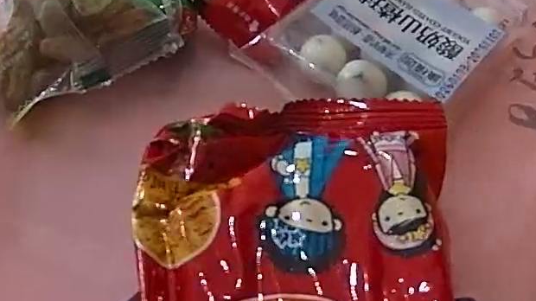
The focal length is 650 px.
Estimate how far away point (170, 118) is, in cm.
20.9
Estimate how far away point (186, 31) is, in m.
0.21
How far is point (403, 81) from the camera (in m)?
0.20
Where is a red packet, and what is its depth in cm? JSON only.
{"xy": [290, 241], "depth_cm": 13.5}
